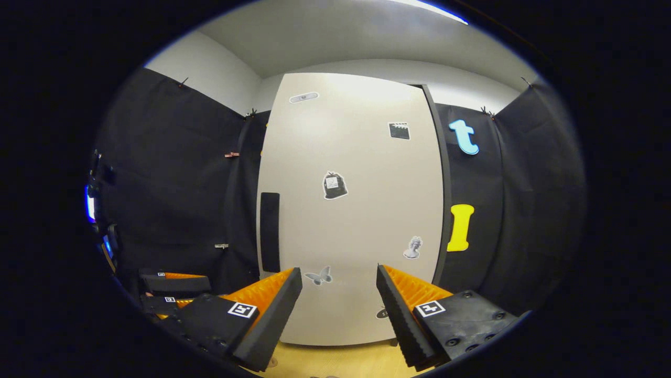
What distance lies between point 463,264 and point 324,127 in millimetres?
1095

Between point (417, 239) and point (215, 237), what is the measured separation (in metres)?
1.165

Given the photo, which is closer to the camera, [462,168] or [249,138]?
[462,168]

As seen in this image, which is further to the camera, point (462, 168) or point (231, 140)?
point (231, 140)

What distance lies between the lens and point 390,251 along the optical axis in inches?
12.22

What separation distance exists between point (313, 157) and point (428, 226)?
0.284m

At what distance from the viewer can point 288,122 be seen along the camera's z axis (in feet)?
1.127

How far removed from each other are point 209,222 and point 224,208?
0.173 metres

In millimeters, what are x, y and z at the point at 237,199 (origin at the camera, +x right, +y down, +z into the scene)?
(-698, 53, 1028)

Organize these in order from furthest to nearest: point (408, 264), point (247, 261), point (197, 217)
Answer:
1. point (247, 261)
2. point (197, 217)
3. point (408, 264)

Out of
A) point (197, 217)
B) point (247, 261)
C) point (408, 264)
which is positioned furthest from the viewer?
point (247, 261)

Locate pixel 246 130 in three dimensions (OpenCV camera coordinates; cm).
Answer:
(-72.4, -57.0, 112.1)

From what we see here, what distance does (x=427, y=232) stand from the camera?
0.299m

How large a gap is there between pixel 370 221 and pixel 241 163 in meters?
1.116

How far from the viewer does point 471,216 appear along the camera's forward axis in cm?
73.9

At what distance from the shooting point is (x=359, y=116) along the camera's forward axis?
34.0 centimetres

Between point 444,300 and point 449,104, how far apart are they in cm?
136.9

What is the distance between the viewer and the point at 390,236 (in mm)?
313

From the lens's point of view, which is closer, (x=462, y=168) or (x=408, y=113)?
(x=408, y=113)

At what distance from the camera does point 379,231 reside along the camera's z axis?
316 millimetres

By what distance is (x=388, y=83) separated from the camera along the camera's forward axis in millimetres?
348

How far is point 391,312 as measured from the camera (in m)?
0.084

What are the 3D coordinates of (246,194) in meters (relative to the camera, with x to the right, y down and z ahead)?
(-0.612, 0.011, 1.023)
